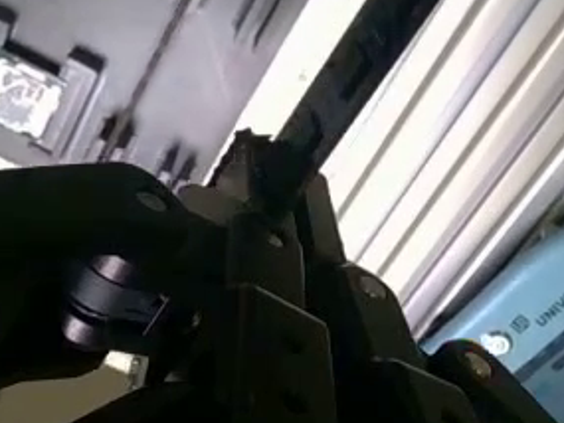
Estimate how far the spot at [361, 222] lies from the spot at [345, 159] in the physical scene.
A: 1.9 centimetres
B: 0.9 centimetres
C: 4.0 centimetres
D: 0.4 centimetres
C
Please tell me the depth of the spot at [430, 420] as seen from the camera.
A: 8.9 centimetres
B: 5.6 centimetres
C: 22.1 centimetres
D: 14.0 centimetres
A
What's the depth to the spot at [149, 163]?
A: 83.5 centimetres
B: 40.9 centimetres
B
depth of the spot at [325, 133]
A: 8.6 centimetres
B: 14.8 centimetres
B
